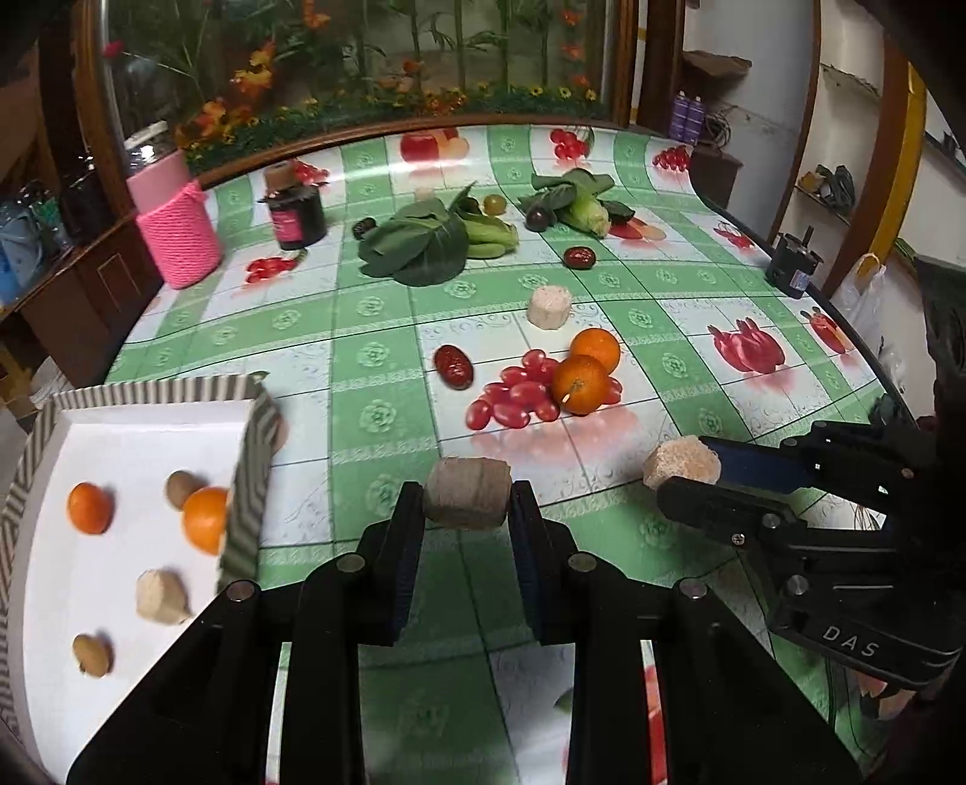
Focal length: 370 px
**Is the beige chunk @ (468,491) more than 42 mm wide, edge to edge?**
No

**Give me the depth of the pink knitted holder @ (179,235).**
I'd estimate 264 mm.

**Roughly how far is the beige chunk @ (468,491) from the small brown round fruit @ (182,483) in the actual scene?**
Around 150 mm, point to point.

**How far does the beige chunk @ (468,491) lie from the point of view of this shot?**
Approximately 105 mm.

